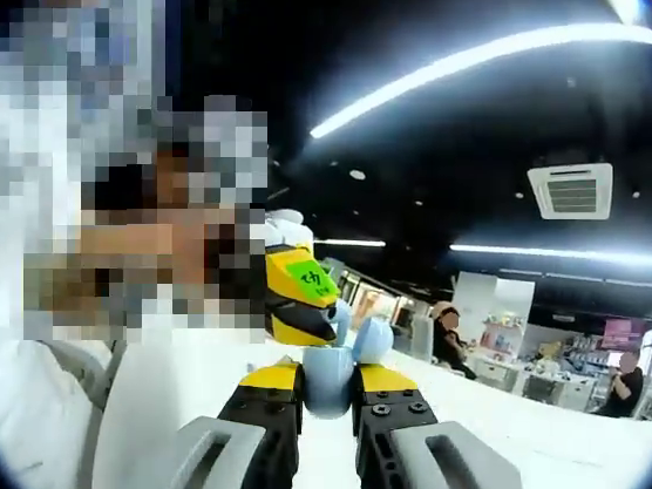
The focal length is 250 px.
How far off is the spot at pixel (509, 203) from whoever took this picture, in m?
2.396

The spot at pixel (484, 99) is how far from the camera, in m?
1.444

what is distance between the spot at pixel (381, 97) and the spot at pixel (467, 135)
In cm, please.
89.6

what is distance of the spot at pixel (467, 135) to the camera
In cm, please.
192.1

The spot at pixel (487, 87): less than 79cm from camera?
No.

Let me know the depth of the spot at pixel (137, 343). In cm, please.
26.1

